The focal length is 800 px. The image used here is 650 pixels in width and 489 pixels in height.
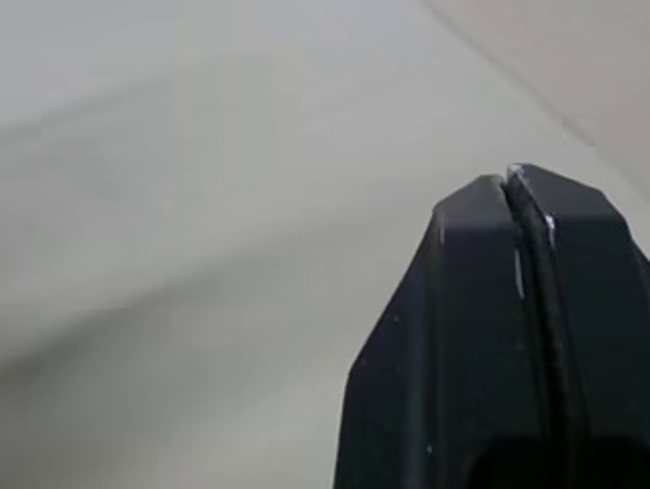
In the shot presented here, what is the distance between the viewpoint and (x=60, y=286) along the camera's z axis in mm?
225

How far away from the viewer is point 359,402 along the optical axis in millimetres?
67

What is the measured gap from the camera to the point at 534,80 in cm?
27.0

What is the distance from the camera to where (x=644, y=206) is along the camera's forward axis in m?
0.220

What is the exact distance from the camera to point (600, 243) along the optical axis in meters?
0.071

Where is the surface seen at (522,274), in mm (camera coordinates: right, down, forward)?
(18, 3, 70)

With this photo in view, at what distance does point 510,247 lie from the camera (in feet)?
0.236

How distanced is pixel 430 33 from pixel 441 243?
0.244 metres

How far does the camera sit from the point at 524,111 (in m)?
0.258

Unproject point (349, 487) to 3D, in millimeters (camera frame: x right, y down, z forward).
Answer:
(2, 18, 62)

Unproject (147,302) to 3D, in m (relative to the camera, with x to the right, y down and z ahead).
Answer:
(-0.045, 0.014, 0.218)

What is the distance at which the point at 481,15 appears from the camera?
1.008 ft

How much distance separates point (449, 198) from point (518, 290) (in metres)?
0.017

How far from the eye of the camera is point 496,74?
0.906 feet
